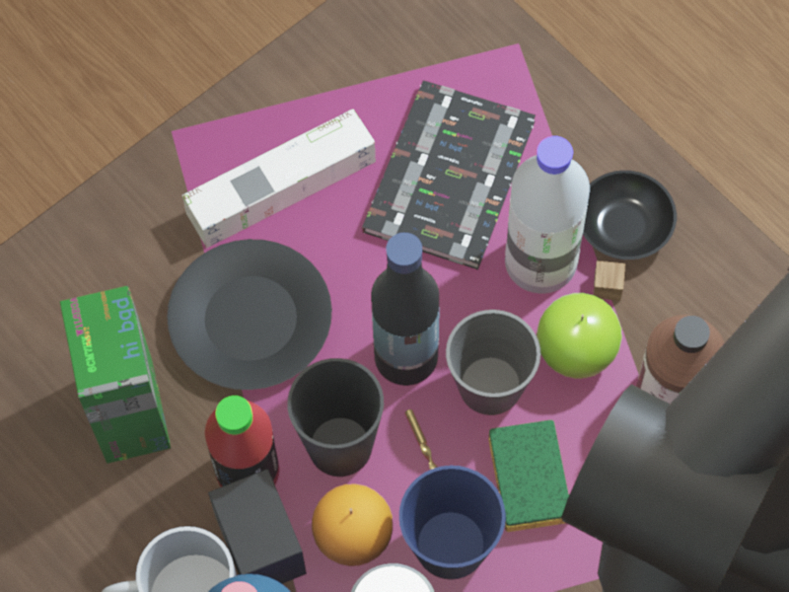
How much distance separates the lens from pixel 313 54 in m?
2.000

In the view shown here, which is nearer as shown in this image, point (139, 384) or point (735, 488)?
point (735, 488)

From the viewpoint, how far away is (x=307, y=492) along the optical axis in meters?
1.810

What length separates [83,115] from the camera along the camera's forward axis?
2.990 meters

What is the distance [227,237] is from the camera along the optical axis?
191.5cm

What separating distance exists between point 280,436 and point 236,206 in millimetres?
225

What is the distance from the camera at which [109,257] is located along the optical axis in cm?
191.0

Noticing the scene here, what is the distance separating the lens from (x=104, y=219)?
192.7 cm

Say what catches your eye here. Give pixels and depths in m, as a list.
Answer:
- cup (492, 360): 1.857 m

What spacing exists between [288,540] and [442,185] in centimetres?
40.1

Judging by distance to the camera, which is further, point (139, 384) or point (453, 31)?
point (453, 31)

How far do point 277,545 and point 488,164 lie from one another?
0.447 m

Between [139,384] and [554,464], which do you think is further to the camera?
[554,464]

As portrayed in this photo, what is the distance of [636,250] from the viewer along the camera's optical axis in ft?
6.229

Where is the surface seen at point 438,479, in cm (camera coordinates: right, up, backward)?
(3.8, -16.0, -174.1)

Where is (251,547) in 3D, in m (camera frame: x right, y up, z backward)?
(-0.123, -0.216, -1.718)

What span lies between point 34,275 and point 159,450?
0.220 m

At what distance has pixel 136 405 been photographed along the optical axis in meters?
1.717
